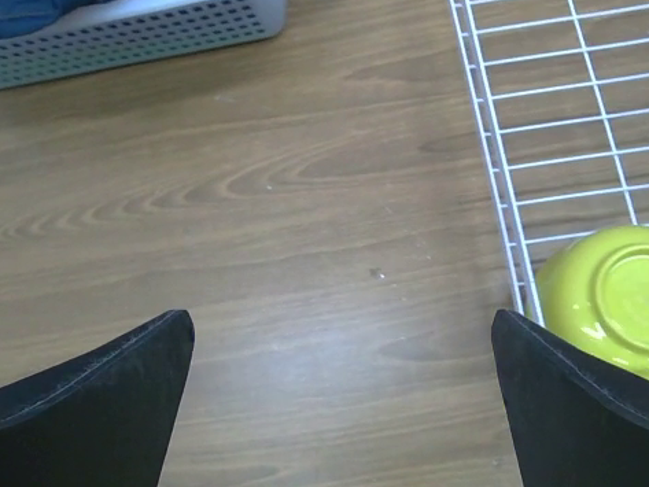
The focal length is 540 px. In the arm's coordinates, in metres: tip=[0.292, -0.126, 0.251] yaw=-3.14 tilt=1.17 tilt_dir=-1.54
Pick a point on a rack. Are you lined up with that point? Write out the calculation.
Rack: pixel (607, 87)
Where the gripper would land if lowered vertically: (382, 381)
Error right in the picture ≈ 0.177 m
Error up in the picture ≈ 0.219 m
Picture right, in the arm's axes = (cos(yaw), sin(yaw)) = (cos(-3.14), sin(-3.14)) = (-1.000, -0.002)
Picture up, in the arm's axes = (-sin(yaw), cos(yaw)) = (0.002, -1.000)
Move = error right * picture right + error up * picture up = 0.177 * (-1.000, -0.002) + 0.219 * (0.002, -1.000) = (-0.177, -0.219) m
Target = tip + move = (0.292, -0.126) + (-0.177, -0.219) = (0.115, -0.345) m
Length of the move = sqrt((-0.177)^2 + (-0.219)^2) = 0.282 m
Lined up (within 0.02 m)? 0.282 >= 0.02, so no
